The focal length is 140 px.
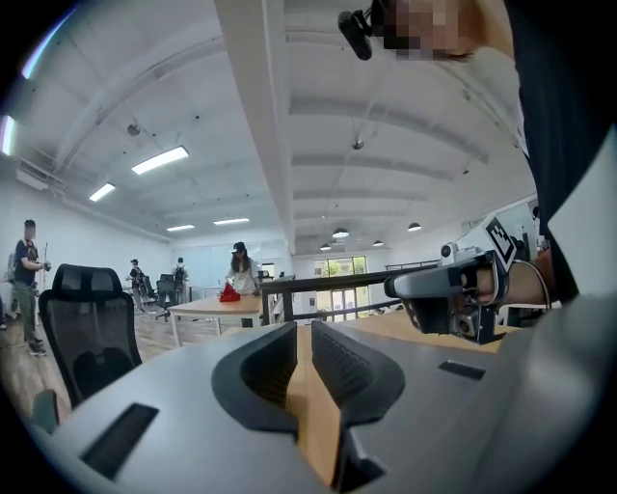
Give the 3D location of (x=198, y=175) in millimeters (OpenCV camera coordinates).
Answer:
(-2791, -1904, 3026)

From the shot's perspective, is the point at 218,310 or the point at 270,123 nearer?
the point at 270,123

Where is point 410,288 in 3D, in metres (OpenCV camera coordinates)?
(0.104, 0.040, 0.125)

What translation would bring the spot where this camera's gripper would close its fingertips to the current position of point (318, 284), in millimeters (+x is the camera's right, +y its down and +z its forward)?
(72, 175, 804)

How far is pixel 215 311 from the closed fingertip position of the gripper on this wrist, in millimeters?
1431

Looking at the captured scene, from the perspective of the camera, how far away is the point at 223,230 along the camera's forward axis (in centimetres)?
497.7

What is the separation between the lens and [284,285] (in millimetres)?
912

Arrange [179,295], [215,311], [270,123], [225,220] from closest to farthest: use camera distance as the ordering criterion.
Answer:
[270,123] → [215,311] → [179,295] → [225,220]

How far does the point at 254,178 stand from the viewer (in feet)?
12.079

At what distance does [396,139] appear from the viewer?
2461mm

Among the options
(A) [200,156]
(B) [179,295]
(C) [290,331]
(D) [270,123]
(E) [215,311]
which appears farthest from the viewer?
(B) [179,295]

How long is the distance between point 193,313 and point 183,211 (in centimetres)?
501.8

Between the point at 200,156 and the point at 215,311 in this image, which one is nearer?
the point at 215,311

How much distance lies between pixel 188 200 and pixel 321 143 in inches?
174.81

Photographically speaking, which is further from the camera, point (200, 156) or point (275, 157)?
point (200, 156)

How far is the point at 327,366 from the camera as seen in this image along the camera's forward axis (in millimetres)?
86

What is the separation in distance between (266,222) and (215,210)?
1929 millimetres

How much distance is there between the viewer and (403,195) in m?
4.482

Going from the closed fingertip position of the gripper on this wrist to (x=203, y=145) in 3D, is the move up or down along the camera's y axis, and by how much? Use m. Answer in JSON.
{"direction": "up", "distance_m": 2.167}

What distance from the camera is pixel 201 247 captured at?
15.822 feet

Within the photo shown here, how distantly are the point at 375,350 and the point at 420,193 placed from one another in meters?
6.308

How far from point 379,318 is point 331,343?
0.859 meters

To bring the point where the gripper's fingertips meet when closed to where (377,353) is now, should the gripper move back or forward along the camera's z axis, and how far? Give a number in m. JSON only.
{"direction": "back", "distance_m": 0.051}

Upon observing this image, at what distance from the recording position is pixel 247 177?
3.551 meters

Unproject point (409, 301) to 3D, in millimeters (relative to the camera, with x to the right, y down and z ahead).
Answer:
(125, 64, 149)

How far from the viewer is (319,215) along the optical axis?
17.893 feet

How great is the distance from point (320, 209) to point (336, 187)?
1.165 m
